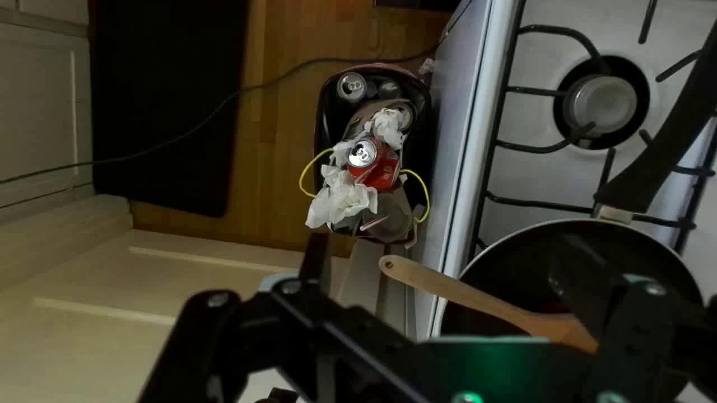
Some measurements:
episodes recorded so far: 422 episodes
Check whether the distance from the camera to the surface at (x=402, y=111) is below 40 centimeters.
No

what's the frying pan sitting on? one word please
stove

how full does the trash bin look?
full to the top

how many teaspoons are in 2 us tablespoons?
there are 6 teaspoons in 2 us tablespoons.

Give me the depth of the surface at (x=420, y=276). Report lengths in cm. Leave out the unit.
39.4

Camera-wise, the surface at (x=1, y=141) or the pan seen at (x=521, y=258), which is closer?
pan seen at (x=521, y=258)

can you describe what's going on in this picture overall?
it's a kitchen seen from a camera on a gripper, with a white gas stove on the right holding a dark pan and a wooden utensil. next to the stove there's a bin stuffed with cans and crumpled paper on a wood floor. a black mat and a long cable are also on the floor, and pale cabinets are on the left.

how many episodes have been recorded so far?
422 episodes

